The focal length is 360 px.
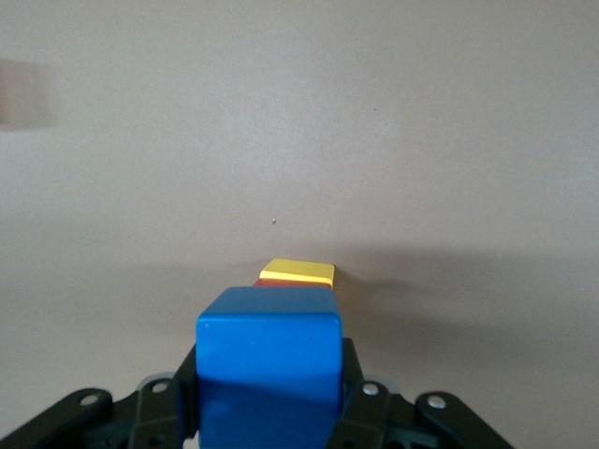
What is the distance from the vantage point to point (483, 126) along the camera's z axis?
10.39 inches

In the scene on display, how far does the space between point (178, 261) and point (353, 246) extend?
144mm

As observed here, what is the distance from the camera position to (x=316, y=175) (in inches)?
11.05

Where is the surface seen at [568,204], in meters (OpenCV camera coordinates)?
(0.196, -0.016, 0.263)

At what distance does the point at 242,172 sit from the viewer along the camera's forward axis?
0.940 ft

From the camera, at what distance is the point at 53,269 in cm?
31.3

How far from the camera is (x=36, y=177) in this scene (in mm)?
306

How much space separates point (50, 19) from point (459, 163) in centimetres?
34.4

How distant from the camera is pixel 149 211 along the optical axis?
298 millimetres

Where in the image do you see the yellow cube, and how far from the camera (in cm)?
[298,271], 25.2 cm

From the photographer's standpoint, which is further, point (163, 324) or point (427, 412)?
point (163, 324)

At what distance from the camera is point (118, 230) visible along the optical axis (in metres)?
0.30

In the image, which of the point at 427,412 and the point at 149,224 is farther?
the point at 149,224

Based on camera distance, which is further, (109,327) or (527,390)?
(109,327)

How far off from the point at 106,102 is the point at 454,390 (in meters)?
0.36

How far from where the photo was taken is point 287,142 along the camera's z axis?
0.920ft

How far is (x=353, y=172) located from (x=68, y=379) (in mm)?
310

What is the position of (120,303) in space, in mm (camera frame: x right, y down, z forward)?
(-156, 67, 309)

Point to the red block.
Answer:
(271,282)
